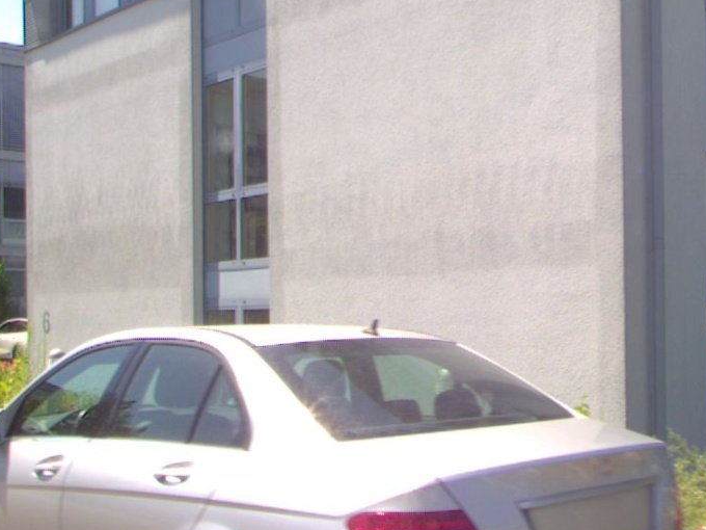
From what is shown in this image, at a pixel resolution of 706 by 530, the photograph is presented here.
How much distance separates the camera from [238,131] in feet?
48.9

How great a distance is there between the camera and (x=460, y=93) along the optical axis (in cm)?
1132

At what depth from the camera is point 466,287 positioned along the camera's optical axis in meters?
11.2

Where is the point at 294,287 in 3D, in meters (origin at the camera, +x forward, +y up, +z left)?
(13.56, -0.29, 0.74)

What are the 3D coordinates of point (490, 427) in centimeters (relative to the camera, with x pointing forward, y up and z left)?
(352, -55, -48)

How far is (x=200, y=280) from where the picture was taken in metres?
15.5

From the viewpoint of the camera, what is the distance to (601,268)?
9804 mm

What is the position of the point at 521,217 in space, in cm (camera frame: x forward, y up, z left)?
(1060, 48, -178)

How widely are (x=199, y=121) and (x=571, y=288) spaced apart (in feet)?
24.3

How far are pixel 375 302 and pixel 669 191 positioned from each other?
12.7 feet

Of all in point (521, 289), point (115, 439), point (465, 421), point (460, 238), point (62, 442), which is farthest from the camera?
point (460, 238)

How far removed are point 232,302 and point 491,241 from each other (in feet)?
17.0

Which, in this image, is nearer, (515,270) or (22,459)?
(22,459)

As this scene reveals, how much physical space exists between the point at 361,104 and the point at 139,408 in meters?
8.80

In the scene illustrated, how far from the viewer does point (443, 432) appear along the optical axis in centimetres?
348

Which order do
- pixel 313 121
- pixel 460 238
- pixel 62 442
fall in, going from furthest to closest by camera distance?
pixel 313 121
pixel 460 238
pixel 62 442

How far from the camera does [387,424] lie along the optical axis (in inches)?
136

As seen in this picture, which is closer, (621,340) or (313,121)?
(621,340)

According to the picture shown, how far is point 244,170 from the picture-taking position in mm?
14823

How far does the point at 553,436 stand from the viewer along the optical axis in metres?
3.52

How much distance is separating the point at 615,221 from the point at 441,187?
242 cm

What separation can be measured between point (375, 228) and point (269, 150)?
2286mm

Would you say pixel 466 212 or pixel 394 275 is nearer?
pixel 466 212
